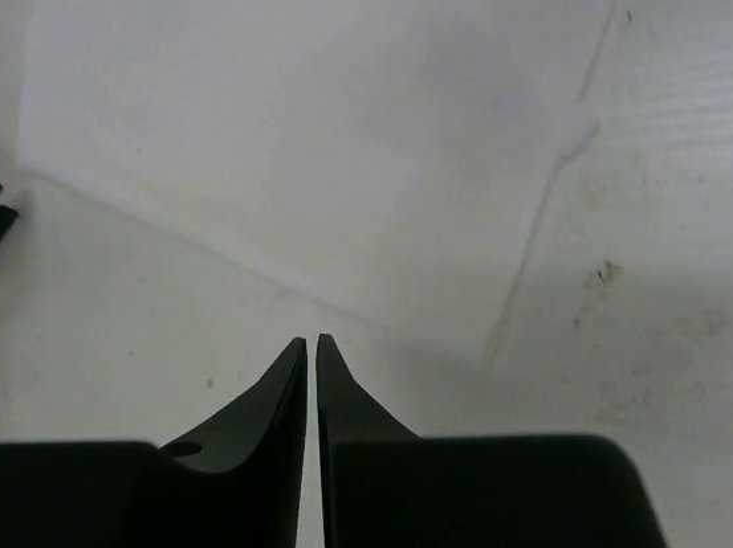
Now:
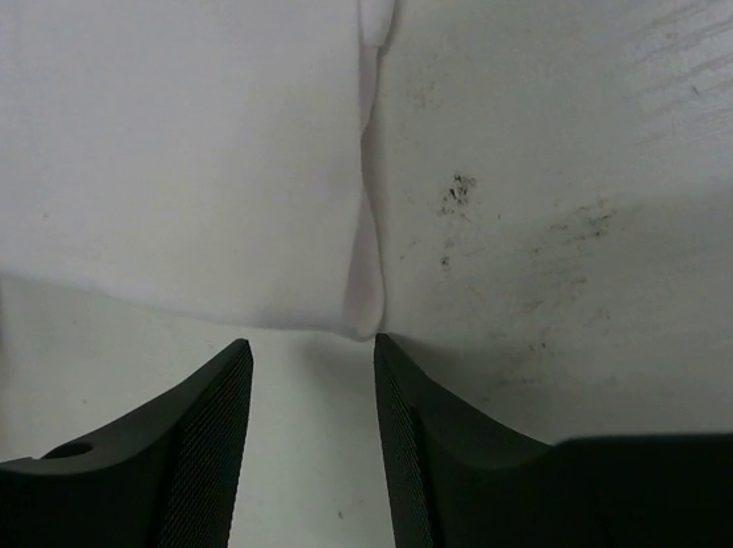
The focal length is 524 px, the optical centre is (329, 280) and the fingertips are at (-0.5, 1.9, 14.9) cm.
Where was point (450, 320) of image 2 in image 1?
[567, 366]
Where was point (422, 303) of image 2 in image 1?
[545, 346]
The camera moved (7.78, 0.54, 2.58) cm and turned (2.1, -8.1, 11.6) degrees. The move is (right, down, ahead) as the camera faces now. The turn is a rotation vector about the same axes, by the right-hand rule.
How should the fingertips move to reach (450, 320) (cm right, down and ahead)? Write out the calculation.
Same point in image 1: (567, 366)
Lens distortion: small
With the camera's turn undone = (567, 366) rotated by (-2.1, 8.1, -11.6) degrees = (680, 332)
Parallax in x = 680 - 450 = 230 px
Pixels from centre = 680 - 329 = 351 px
Depth = (focal length * move right - pixels from centre * move ahead) / parallax = (524 * 7.78 - 351 * 2.58) / 230 = (4076.72 - 905.58) / 230 = 3171.14 / 230 = 13.8 cm
Right of the camera = (x - centre x) * depth / focal length = (450 - 329) * 13.8 / 524 = 3.2 cm
Down from the camera = (y - centre y) * depth / focal length = (320 - 280) * 13.8 / 524 = 1.1 cm
Offset = (right, down, depth) - fingertips = (3.2, 1.1, 13.8) - (-0.5, 1.9, 14.9) = (3.7, -0.8, -1.1) cm
If I closed now, would that point be between the fingertips? maybe
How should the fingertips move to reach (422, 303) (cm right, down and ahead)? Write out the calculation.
Same point in image 1: (545, 346)
Lens distortion: small
With the camera's turn undone = (545, 346) rotated by (-2.1, 8.1, -11.6) degrees = (650, 315)
Parallax in x = 650 - 422 = 228 px
Pixels from centre = 650 - 329 = 321 px
Depth = (focal length * move right - pixels from centre * move ahead) / parallax = (524 * 7.78 - 321 * 2.58) / 228 = (4076.72 - 828.18) / 228 = 3248.54 / 228 = 14.2 cm
Right of the camera = (x - centre x) * depth / focal length = (422 - 329) * 14.2 / 524 = 2.5 cm
Down from the camera = (y - centre y) * depth / focal length = (303 - 280) * 14.2 / 524 = 0.6 cm
Offset = (right, down, depth) - fingertips = (2.5, 0.6, 14.2) - (-0.5, 1.9, 14.9) = (3.0, -1.3, -0.7) cm
If I closed now, would that point be between the fingertips? maybe
